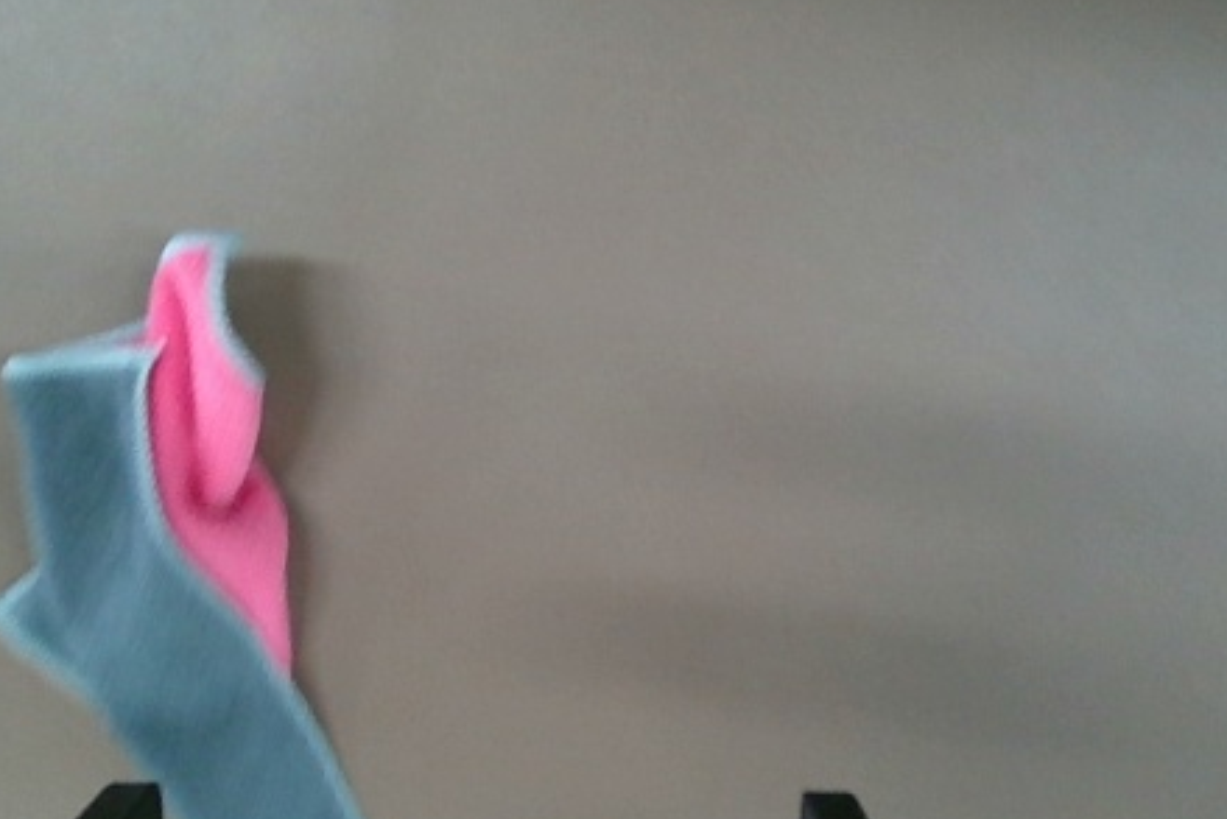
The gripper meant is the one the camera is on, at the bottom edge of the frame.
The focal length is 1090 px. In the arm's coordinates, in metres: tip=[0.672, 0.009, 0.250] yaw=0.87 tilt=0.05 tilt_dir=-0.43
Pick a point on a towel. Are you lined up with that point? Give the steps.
Towel: at (180, 596)
Where the gripper would land: (519, 466)
Gap right in the image ~ -0.126 m
Gap up in the image ~ -0.045 m
Image right, in the arm's axes = (cos(yaw), sin(yaw)) = (cos(0.87), sin(0.87)) = (0.645, 0.764)
Image up, in the arm's axes = (-sin(yaw), cos(yaw)) = (-0.764, 0.645)
Move = gap right * image right + gap up * image up = -0.126 * (0.645, 0.764) + (-0.045) * (-0.764, 0.645) = (-0.047, -0.125) m
Target = tip + move = (0.672, 0.009) + (-0.047, -0.125) = (0.625, -0.116) m
Length of the move = sqrt((-0.047)**2 + (-0.125)**2) = 0.134 m
Lined up (within 0.02 m)? 0.134 >= 0.02, so no
